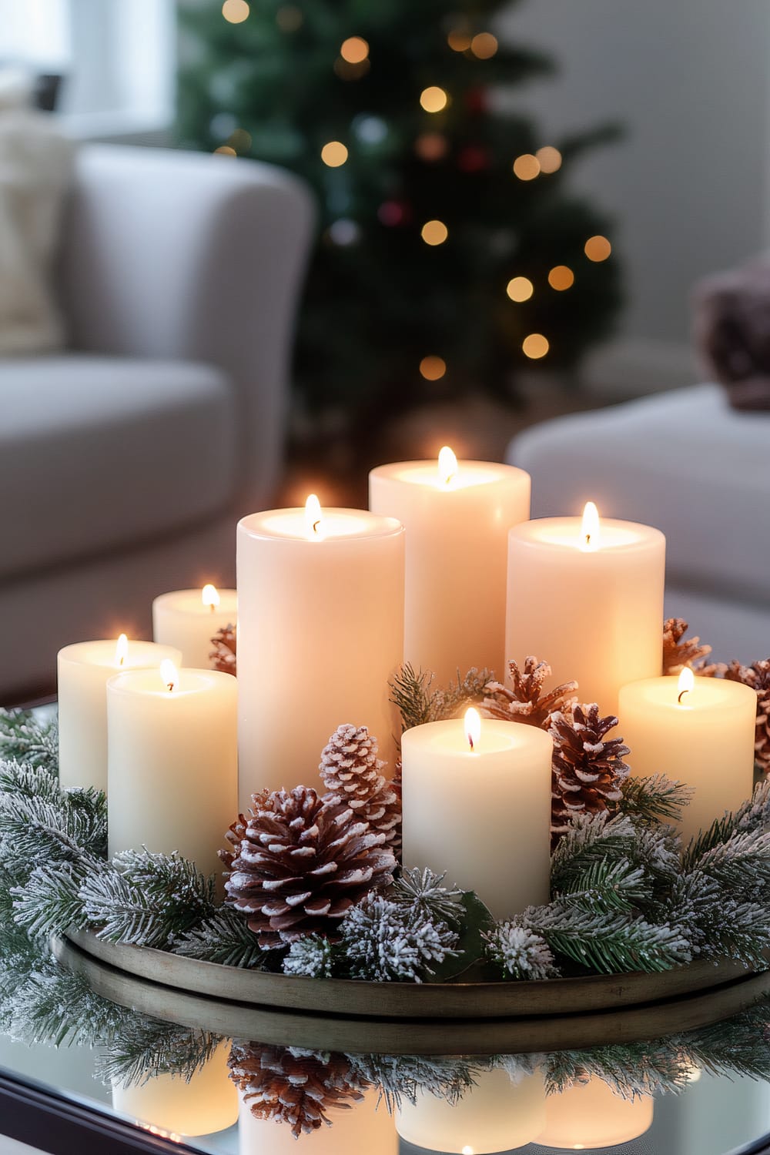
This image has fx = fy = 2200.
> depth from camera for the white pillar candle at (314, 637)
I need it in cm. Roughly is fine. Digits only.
100
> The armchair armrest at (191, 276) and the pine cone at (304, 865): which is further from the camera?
armchair armrest
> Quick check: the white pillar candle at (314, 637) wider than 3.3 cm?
yep
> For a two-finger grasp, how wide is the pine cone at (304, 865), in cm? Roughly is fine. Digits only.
7
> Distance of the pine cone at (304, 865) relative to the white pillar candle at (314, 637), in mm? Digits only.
110
